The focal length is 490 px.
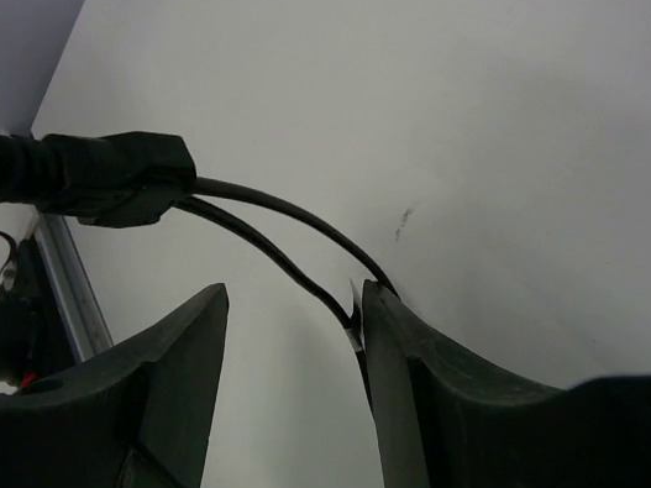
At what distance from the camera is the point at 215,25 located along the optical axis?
0.956 feet

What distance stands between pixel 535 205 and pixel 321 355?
0.325 feet

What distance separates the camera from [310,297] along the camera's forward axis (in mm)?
208

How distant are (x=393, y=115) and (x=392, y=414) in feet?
0.417

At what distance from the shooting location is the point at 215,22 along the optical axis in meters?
0.292

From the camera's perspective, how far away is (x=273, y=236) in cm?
22.8

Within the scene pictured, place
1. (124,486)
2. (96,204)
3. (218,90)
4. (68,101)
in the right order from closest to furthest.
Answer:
(124,486), (96,204), (218,90), (68,101)

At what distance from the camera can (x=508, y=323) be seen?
0.154 meters

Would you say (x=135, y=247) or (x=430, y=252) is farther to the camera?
(x=135, y=247)

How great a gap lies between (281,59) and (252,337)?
0.139 metres

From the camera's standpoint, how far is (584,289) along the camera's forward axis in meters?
0.141

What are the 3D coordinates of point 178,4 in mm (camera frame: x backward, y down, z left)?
(-326, -165, 101)

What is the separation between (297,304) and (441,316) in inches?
2.67

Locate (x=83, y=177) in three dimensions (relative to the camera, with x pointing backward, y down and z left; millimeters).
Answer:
(-85, -12, 43)

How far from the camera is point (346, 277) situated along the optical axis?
197 millimetres

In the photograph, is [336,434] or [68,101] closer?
[336,434]

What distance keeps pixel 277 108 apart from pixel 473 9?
0.102 meters

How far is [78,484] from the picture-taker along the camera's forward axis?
5.9cm

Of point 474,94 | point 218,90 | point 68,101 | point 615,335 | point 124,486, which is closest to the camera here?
point 124,486

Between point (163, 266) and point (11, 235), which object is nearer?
point (163, 266)

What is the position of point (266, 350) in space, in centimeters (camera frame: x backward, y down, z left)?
(-22.0, 4.8, 2.7)

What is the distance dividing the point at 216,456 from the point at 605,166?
0.660 ft

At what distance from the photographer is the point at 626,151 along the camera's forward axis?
0.139 meters
